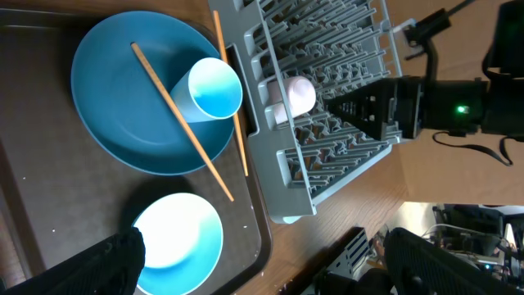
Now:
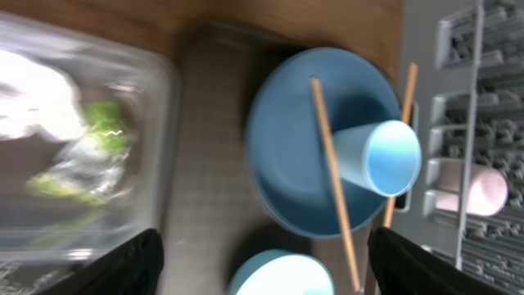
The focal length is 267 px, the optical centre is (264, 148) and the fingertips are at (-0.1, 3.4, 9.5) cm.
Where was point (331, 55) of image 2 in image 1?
[137, 18]
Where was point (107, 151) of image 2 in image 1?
out of view
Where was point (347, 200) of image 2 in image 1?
[200, 138]
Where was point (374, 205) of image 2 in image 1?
[226, 134]
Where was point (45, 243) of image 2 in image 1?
out of view
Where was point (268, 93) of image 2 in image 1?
[86, 65]
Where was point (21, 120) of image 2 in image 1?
out of view
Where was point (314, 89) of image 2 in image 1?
[137, 54]
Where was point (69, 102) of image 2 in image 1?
out of view
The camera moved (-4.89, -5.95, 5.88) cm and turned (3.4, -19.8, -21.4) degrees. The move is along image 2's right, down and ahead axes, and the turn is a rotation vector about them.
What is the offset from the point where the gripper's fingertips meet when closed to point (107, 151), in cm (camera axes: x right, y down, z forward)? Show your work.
Match in image 1: out of view, so can't triangulate
Depth ≈ 21.5 cm
Right of the camera = (x − centre x) × depth ÷ focal length = (107 − 264) × 21.5 ÷ 267 = -12.6 cm
Down from the camera = (y − centre y) × depth ÷ focal length = (151 − 148) × 21.5 ÷ 267 = 0.2 cm
Offset = (right, down, depth) − fingertips = (-12.6, 0.2, 21.5) − (-0.1, 3.4, 9.5) = (-12.5, -3.2, 12.0) cm
Would the fingertips close on that exact spot? no
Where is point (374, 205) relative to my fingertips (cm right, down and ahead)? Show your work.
Match in image 1: (226, 134)
Lens distortion: small
Without the rotation = (226, 134) rotated by (-3.4, 19.8, 21.4) degrees = (322, 154)
Shift in x = 322 − 374 = -52 px
Pixels from centre = 322 − 264 = 58 px
Depth = (focal length × move right − pixels from centre × move ahead) ÷ shift = (267 × (-4.89) − 58 × 5.88) ÷ (-52) = (-1305.63 − 341.04) ÷ (-52) = -1646.67 ÷ (-52) = 31.7 cm
Right of the camera = (x − centre x) × depth ÷ focal length = (374 − 264) × 31.7 ÷ 267 = 13.1 cm
Down from the camera = (y − centre y) × depth ÷ focal length = (205 − 148) × 31.7 ÷ 267 = 6.8 cm
Offset = (right, down, depth) − fingertips = (13.1, 6.8, 31.7) − (-0.1, 3.4, 9.5) = (13.2, 3.4, 22.2) cm
Would the fingertips close on that exact spot? no
